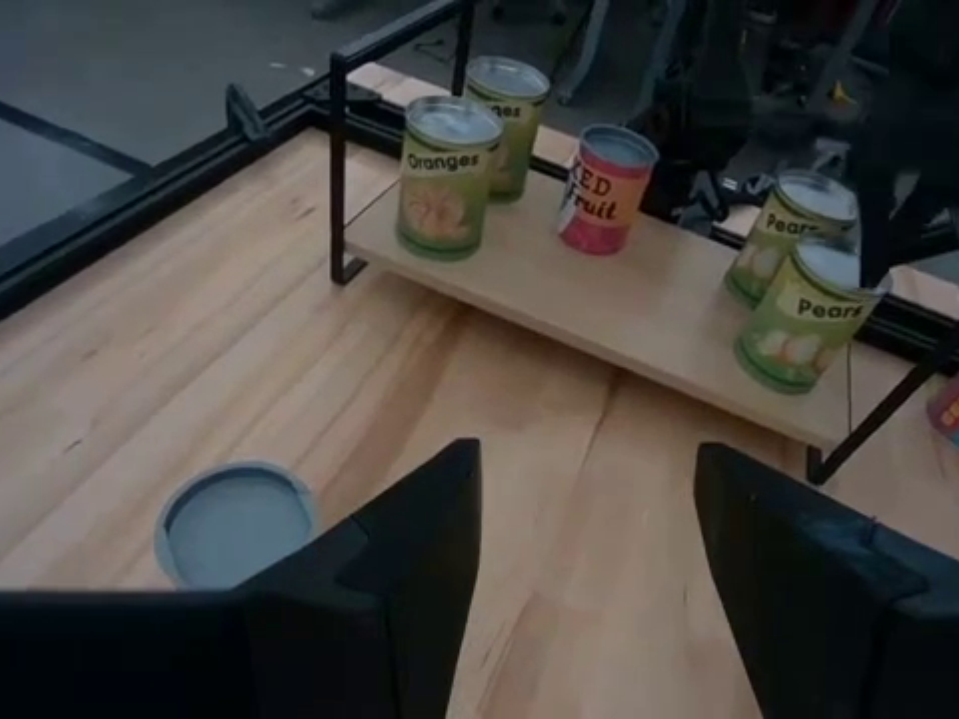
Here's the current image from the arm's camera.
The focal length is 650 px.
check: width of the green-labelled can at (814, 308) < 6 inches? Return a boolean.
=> true
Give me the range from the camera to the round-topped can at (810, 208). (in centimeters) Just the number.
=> 47.9
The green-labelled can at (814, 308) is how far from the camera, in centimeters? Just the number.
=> 42.5
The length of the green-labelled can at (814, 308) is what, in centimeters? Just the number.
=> 10.7
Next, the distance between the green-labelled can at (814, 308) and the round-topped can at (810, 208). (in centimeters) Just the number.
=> 9.8
